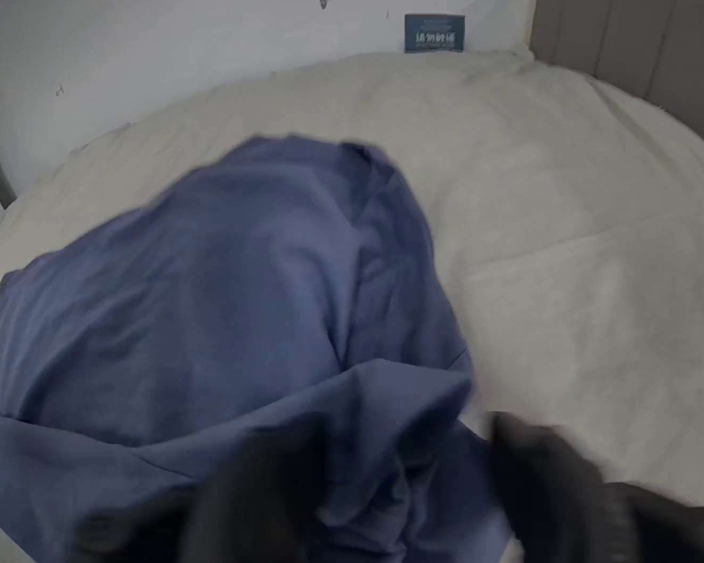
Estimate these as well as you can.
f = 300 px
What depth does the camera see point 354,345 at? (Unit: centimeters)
14.5 centimeters
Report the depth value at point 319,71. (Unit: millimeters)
569 millimeters
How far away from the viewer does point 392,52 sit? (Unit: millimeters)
709 millimeters
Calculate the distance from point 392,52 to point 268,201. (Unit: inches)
32.1 inches
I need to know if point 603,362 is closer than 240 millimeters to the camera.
yes
